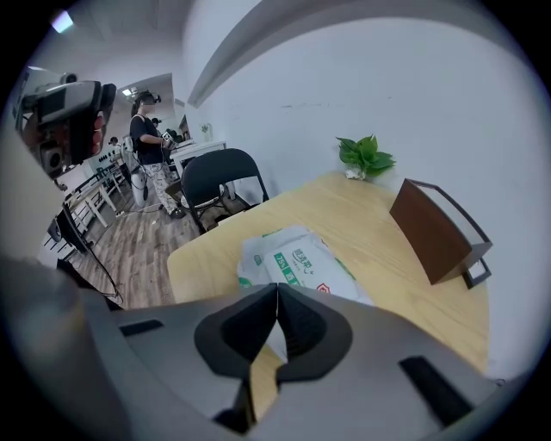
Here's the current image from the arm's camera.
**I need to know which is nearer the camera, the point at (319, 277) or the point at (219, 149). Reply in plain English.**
The point at (319, 277) is in front.

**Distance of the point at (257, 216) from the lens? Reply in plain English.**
Around 300 mm.

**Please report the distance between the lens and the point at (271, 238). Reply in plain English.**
About 188 mm from the camera.

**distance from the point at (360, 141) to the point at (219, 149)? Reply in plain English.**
It's about 1473 mm.

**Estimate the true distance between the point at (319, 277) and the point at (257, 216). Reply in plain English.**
Just about 201 mm.

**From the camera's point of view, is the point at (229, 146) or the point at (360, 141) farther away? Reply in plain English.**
Looks like the point at (229, 146).

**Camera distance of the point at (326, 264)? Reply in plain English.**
153 mm.

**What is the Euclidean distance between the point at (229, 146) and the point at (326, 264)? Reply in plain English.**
Best guess: 1536 mm.

